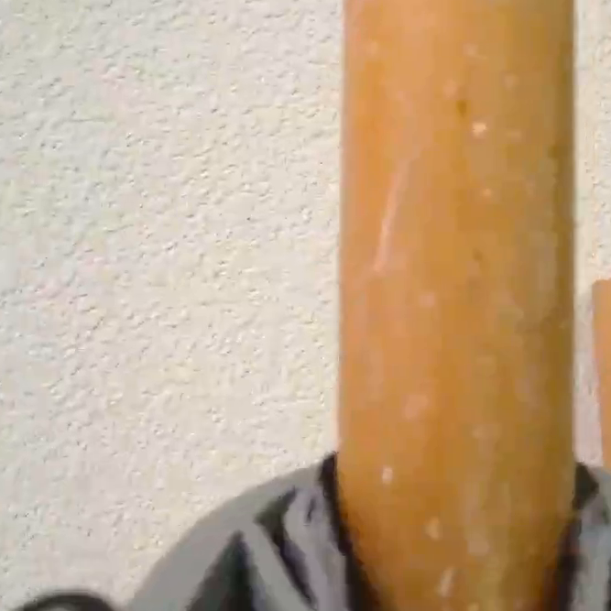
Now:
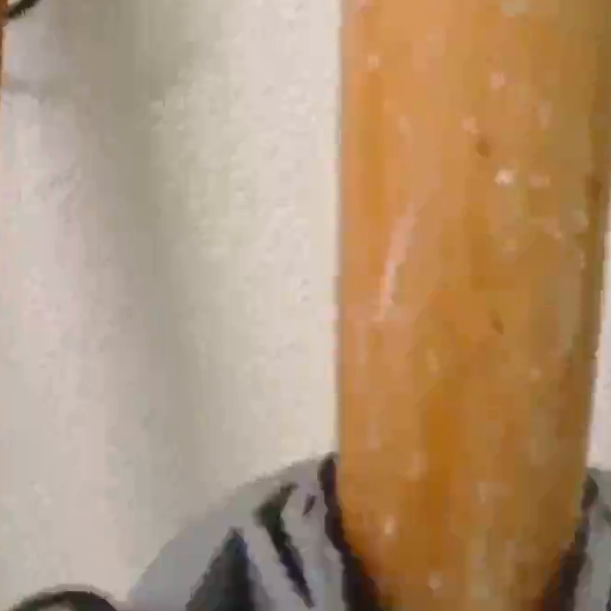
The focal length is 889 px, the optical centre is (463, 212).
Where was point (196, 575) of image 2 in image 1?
on the gripper
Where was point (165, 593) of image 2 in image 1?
on the gripper
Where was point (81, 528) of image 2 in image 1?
out of view
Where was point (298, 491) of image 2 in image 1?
on the gripper
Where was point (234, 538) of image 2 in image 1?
on the gripper
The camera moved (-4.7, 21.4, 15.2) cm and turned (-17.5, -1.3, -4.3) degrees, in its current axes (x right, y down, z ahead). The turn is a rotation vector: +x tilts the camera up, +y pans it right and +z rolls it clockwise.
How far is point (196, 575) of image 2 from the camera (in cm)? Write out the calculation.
Same point in image 1: it moves with the camera, so can't triangulate
Estimated depth ≈ 9.4 cm
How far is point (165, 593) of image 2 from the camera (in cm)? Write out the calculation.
Same point in image 1: it moves with the camera, so can't triangulate
Estimated depth ≈ 9.1 cm
